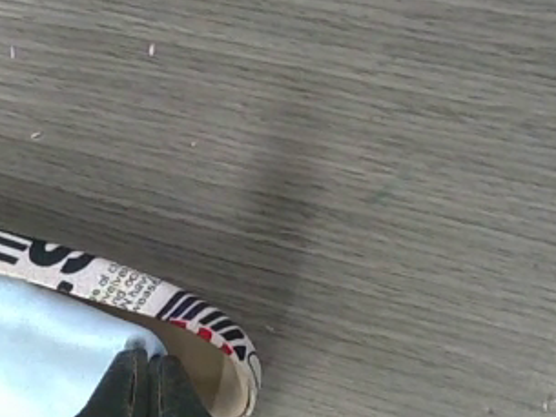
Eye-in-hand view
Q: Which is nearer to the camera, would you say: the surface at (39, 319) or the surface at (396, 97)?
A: surface at (39, 319)
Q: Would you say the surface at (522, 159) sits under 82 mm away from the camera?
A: no
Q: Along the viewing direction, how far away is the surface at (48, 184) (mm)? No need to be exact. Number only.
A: 205
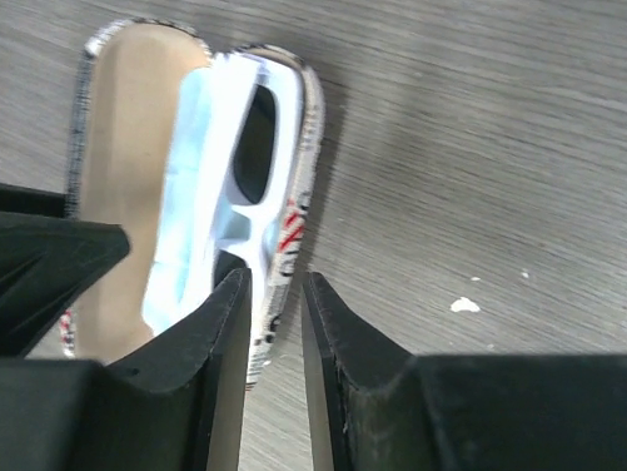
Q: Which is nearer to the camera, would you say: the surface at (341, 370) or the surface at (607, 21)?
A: surface at (341, 370)
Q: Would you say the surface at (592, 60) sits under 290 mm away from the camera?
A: yes
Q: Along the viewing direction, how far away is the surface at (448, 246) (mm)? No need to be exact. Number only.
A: 205
